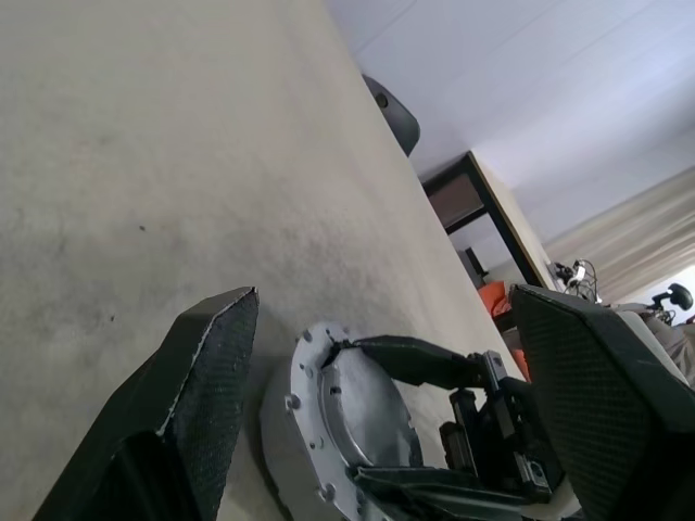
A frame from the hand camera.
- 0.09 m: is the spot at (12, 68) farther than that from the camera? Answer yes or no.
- yes
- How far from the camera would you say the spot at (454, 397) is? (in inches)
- 9.4 in or so.
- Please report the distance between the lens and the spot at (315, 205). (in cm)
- Roughly 30.9 cm.
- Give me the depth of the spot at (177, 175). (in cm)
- Close to 19.3 cm.
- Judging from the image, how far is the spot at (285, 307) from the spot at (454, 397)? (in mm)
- About 110 mm apart.
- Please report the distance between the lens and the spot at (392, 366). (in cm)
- That's 22.9 cm.
